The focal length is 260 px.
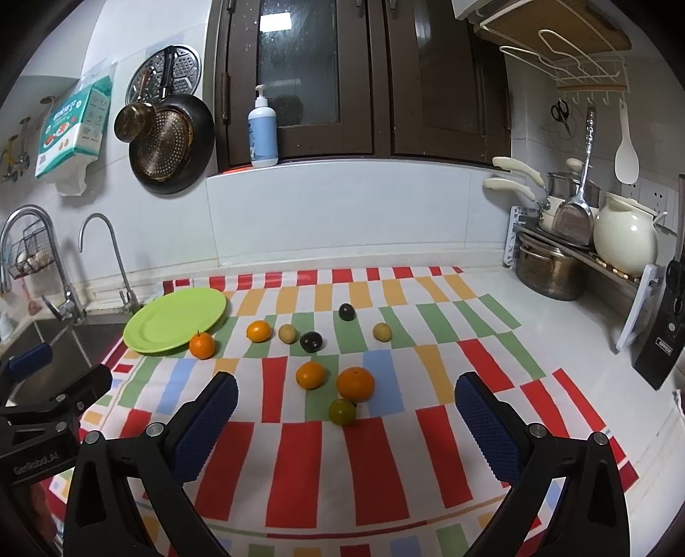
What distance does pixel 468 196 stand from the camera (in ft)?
1.786

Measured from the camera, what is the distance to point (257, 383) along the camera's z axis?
0.986 ft

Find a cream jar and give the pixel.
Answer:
(625,236)

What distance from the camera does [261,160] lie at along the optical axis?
473 millimetres

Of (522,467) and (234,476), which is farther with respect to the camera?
(234,476)

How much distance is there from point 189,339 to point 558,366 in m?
0.551

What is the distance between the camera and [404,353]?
0.345 metres

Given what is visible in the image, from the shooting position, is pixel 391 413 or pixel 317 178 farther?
pixel 317 178

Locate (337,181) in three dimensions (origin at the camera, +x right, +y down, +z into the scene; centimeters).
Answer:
(-1.9, -23.0, 50.5)

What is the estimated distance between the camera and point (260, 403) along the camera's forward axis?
272 millimetres

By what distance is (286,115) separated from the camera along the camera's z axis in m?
0.489

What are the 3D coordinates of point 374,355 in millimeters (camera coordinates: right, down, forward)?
(38, 81, 345)

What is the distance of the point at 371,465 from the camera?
0.671ft

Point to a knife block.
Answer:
(662, 330)

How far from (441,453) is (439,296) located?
0.326m

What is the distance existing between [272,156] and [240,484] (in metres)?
0.548

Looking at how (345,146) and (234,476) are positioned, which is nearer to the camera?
(234,476)

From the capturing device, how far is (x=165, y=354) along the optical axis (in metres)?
0.341

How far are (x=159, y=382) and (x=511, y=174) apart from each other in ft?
2.872

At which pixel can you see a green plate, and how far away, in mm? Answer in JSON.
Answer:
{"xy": [150, 334], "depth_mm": 375}
